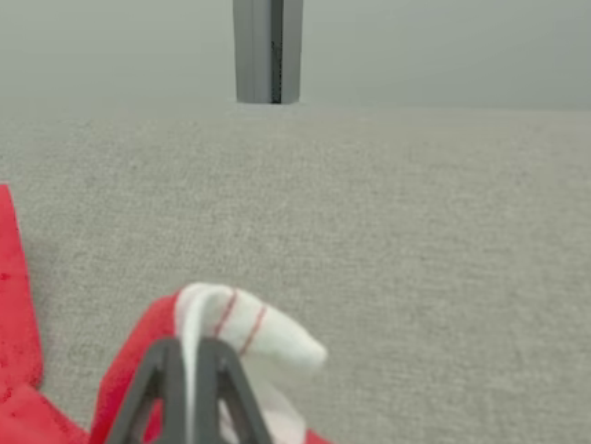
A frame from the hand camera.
In terms of distance to the camera, which is greater: the spot at pixel <259, 3> or the spot at pixel <313, 406>? spot at pixel <259, 3>
In terms of distance to the camera, which is greater: the spot at pixel <587, 352> or the spot at pixel <386, 145>? spot at pixel <386, 145>
In terms of distance to the camera, which is greater: the spot at pixel <127, 131> or the spot at pixel <430, 224>? spot at pixel <127, 131>
From where this photo was taken, how far away is the spot at pixel <154, 166> (inches)? Digits only. 12.3
